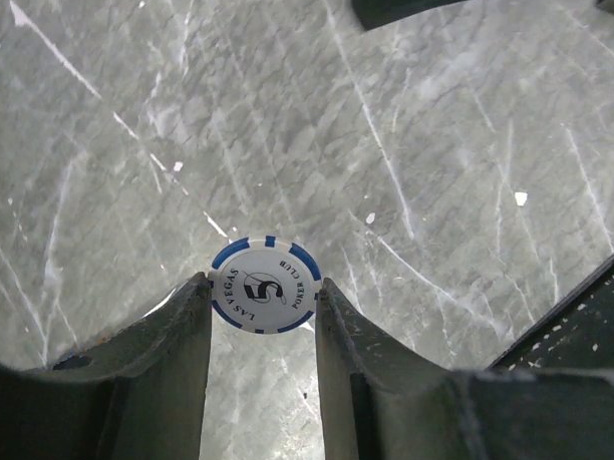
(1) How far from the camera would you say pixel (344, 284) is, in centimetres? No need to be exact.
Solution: approximately 31 centimetres
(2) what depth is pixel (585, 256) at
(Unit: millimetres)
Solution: approximately 312 millimetres
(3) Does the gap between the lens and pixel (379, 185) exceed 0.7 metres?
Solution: no
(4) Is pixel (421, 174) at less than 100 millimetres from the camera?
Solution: no
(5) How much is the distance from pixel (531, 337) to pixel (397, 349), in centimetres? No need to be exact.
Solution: approximately 27 centimetres
